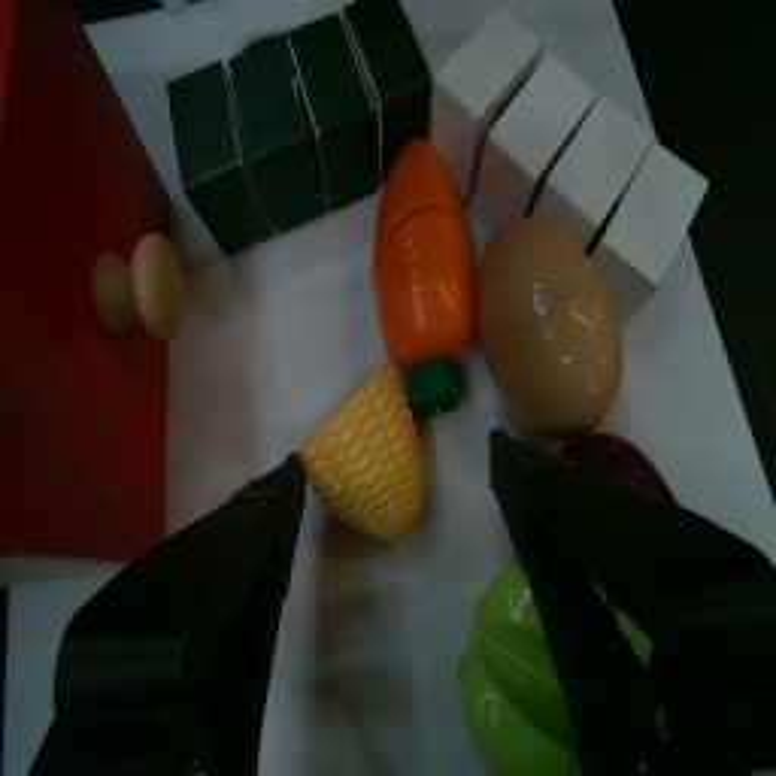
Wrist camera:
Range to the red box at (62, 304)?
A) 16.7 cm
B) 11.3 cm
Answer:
B
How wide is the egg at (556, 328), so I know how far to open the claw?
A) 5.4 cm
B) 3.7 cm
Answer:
B
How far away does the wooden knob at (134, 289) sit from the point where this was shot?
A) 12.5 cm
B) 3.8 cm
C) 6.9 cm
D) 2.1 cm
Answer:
A
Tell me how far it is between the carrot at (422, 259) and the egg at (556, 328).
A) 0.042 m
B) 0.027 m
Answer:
A
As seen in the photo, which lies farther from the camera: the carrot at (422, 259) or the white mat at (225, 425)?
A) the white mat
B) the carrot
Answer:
A
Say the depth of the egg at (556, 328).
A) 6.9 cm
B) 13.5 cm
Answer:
B
